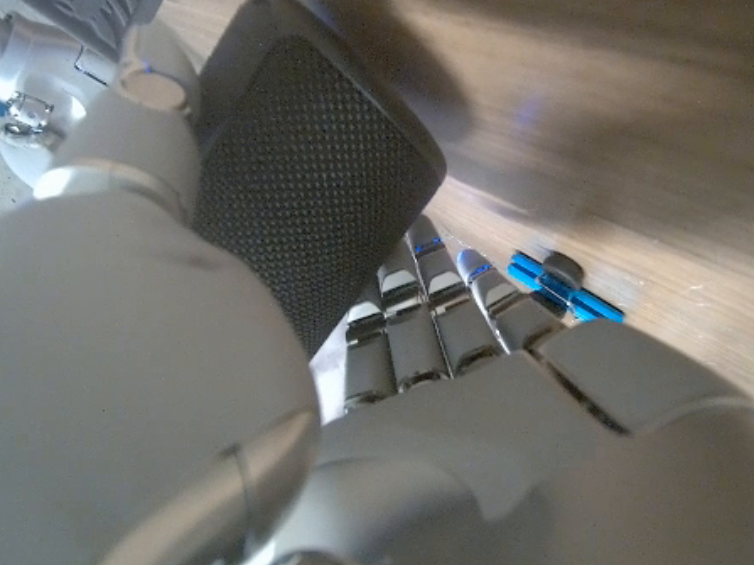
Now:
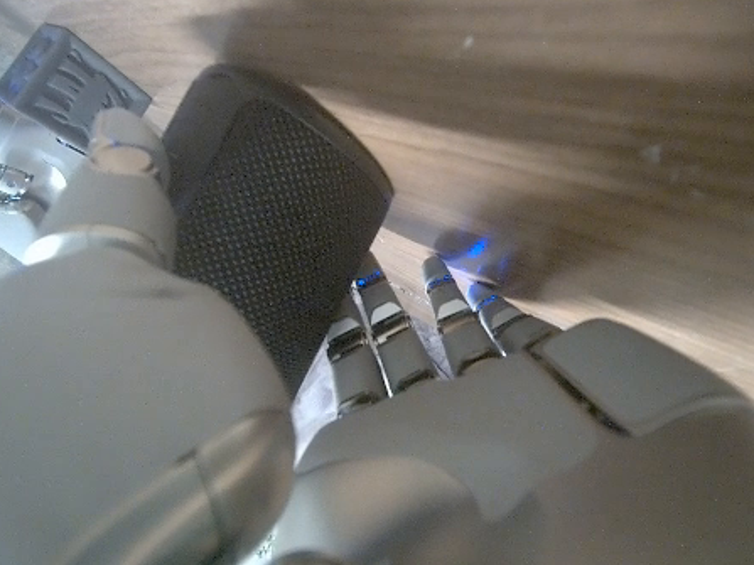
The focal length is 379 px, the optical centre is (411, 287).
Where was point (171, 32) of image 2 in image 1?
out of view
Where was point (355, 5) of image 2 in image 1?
out of view
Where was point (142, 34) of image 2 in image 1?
out of view
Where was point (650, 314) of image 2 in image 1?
out of view
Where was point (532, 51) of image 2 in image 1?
out of view
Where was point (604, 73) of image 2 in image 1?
out of view
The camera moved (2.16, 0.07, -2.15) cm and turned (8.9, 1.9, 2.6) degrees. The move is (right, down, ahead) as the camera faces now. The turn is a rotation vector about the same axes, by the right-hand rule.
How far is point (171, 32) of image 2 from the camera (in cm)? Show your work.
In image 1: out of view, so can't triangulate
Depth by eye ≈ 13.6 cm
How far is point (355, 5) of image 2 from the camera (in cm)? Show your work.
In image 1: out of view, so can't triangulate
Depth by eye ≈ 7.0 cm
